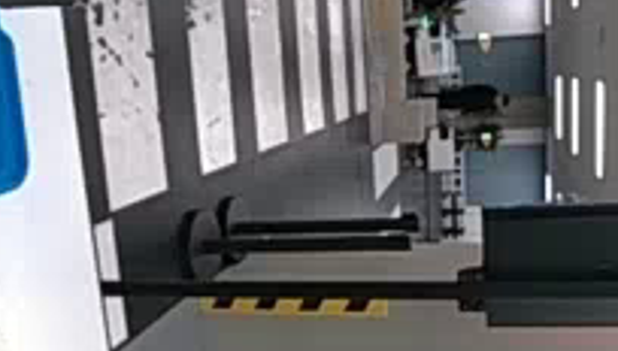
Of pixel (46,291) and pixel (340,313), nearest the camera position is pixel (46,291).
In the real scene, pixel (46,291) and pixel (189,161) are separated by two hundred ten centimetres, point to point.
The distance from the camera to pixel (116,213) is two hundred eighteen centimetres.
